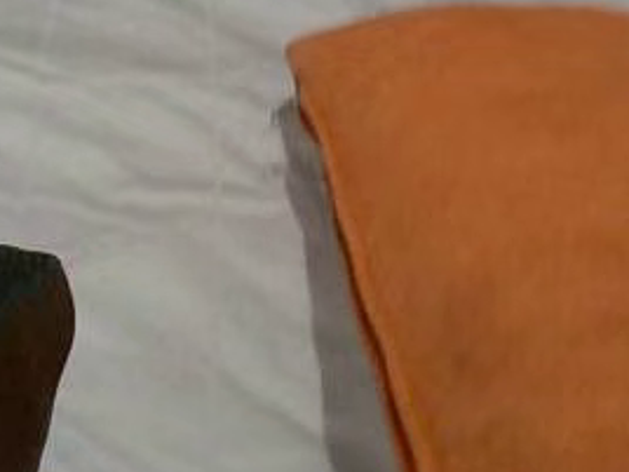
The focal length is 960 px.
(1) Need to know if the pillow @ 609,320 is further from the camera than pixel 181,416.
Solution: No
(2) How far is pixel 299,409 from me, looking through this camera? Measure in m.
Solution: It's 0.409 meters away.
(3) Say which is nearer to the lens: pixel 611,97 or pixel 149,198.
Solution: Pixel 611,97 is nearer the lens.
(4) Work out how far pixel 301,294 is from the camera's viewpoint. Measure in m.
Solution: Its depth is about 0.458 meters.
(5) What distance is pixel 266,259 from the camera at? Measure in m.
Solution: 0.477 meters from the camera.
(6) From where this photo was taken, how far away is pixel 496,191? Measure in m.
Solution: Depth: 0.334 meters.
